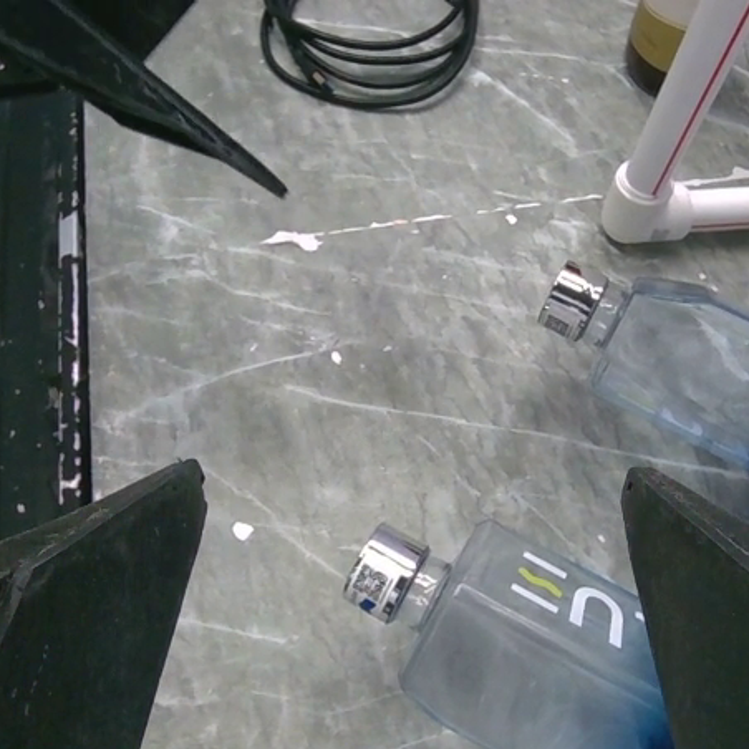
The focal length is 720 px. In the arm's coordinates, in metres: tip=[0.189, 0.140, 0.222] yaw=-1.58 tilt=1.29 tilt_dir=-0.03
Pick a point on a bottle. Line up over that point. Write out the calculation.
Bottle: at (529, 670)
Going straight down, the gripper lands at: (401, 588)
Error right in the image ≈ 0.044 m
Error up in the image ≈ -0.029 m
Image right, in the arm's axes = (cos(yaw), sin(yaw)) = (cos(-1.58), sin(-1.58)) = (-0.009, -1.000)
Image up, in the arm's axes = (-sin(yaw), cos(yaw)) = (1.000, -0.009)
Move = error right × image right + error up × image up = 0.044 × (-0.009, -1.000) + (-0.029) × (1.000, -0.009) = (-0.029, -0.044) m
Goal = tip + move = (0.189, 0.140) + (-0.029, -0.044) = (0.160, 0.096) m
Distance to move = √((-0.029)² + (-0.044)²) = 0.053 m
Lined up before moving (within 0.02 m)? 0.053 ≥ 0.02, so no
